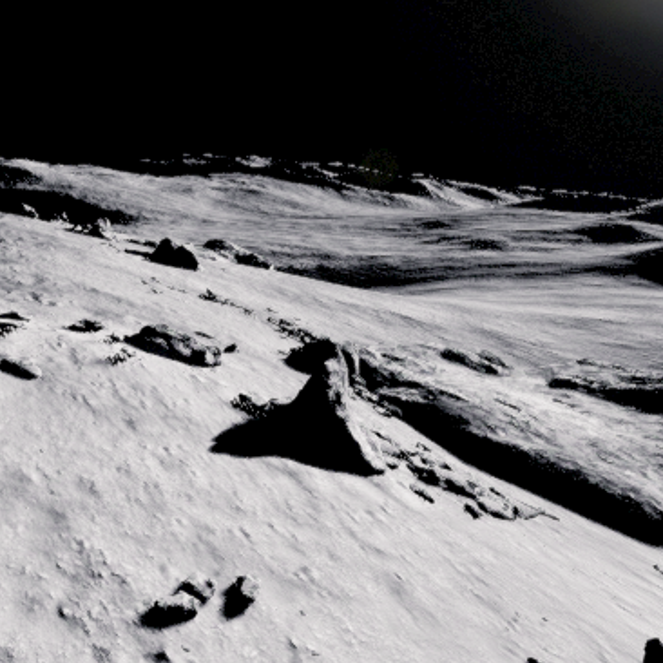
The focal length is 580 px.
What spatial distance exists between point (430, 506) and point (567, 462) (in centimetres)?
1195

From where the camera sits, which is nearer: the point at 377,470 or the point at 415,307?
the point at 377,470

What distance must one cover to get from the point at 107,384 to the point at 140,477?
435 cm

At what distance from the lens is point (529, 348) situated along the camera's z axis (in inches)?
2422

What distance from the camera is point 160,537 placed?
10.9 meters

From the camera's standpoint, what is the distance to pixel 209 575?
1057 centimetres

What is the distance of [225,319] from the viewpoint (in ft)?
125

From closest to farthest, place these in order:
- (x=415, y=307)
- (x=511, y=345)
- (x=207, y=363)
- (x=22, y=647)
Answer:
(x=22, y=647)
(x=207, y=363)
(x=511, y=345)
(x=415, y=307)

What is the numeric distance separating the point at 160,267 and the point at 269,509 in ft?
150

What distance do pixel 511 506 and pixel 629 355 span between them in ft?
161

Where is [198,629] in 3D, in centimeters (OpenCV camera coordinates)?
(-208, 447, 935)

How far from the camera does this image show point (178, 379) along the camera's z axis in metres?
18.4

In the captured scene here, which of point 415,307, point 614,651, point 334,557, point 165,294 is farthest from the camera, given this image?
point 415,307

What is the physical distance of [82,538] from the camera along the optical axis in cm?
1001

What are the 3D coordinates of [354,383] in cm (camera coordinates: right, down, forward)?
(109, 269, 3276)

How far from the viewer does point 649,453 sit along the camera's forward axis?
101ft

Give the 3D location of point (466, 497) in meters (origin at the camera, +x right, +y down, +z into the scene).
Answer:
(4.30, 5.30, 20.37)

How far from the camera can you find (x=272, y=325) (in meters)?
43.8

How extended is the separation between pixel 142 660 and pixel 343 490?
8000 millimetres

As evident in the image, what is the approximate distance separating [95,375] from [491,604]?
36.9 ft

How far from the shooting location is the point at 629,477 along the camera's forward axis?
27451mm

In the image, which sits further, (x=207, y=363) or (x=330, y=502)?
(x=207, y=363)

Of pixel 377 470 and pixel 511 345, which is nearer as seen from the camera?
pixel 377 470
